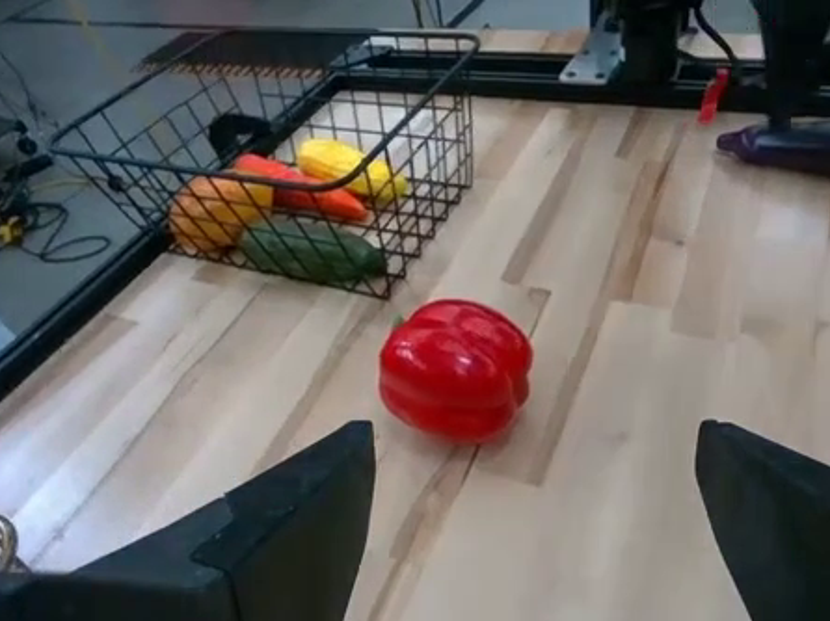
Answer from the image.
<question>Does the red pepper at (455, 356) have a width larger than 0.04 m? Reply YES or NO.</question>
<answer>YES</answer>
